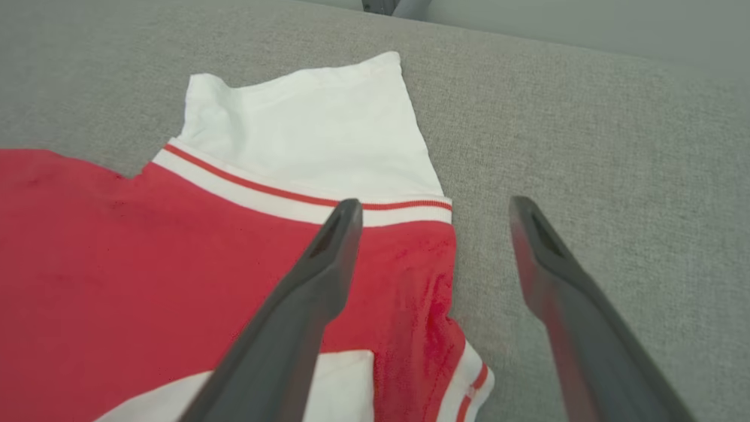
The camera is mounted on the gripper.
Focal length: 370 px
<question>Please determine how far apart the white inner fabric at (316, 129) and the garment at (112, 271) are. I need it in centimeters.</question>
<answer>The straight-line distance between the white inner fabric at (316, 129) and the garment at (112, 271) is 12.3 cm.</answer>
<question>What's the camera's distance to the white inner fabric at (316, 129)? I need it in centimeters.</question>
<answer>The depth of the white inner fabric at (316, 129) is 21.3 cm.</answer>
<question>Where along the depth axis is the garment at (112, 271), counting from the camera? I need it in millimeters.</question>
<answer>The distance from the camera to the garment at (112, 271) is 176 mm.</answer>
